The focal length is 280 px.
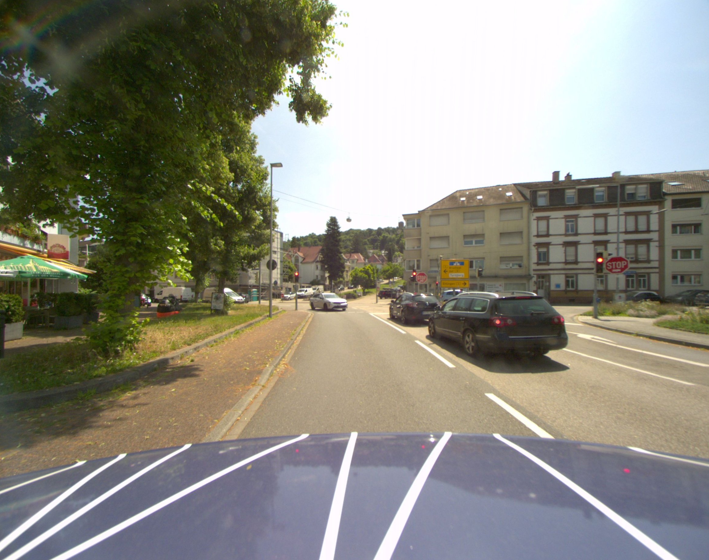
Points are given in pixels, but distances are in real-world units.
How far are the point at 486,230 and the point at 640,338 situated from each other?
93.2 feet

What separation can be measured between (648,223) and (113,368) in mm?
46212

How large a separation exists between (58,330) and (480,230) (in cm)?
3749

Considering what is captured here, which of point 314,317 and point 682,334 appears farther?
point 314,317

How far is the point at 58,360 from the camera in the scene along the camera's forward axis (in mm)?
4810

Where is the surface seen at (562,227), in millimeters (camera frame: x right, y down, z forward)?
(24364, -6016, 32865)

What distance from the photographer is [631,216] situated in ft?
104

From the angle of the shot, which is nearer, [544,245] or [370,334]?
[370,334]

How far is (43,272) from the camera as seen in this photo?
10.6 metres

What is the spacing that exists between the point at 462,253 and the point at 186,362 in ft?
115

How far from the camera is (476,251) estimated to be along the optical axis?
3526 cm

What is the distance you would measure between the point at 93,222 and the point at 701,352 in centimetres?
1415

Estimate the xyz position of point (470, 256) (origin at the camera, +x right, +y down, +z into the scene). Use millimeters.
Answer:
(14771, -2942, 35425)

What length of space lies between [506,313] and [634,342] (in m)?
6.43

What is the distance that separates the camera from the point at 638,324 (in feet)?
39.1

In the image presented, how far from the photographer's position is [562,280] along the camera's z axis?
32540mm

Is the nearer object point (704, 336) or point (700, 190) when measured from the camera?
point (704, 336)

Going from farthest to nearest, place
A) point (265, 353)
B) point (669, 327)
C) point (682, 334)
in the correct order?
point (669, 327) → point (682, 334) → point (265, 353)

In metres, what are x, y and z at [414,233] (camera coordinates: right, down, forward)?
(8.31, -6.25, 38.56)

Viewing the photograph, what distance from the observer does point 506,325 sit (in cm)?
550

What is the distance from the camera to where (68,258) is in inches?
636

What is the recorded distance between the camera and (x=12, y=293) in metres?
15.8

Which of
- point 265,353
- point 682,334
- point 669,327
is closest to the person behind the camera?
point 265,353
